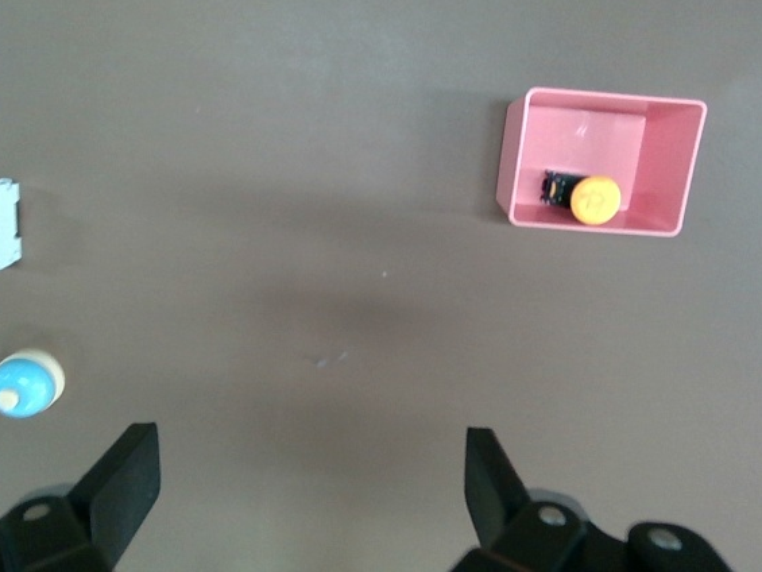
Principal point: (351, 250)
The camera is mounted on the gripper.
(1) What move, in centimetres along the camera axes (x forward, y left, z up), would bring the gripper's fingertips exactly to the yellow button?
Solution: (24.4, -20.2, 9.8)
